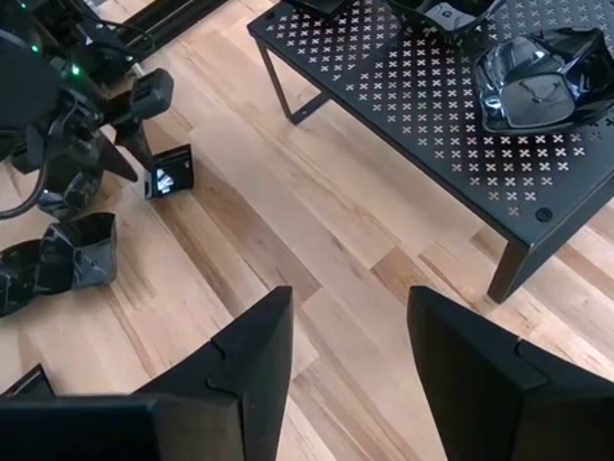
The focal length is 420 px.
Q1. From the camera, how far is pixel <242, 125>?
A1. 53.1 centimetres

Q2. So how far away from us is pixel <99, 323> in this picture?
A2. 45.3 centimetres

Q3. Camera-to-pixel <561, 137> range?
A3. 28.2 centimetres

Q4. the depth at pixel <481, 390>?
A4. 6.8 centimetres

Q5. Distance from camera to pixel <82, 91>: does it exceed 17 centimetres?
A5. yes

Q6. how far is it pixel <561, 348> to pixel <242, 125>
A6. 41.7 centimetres

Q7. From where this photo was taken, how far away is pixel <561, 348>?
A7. 34.9 centimetres

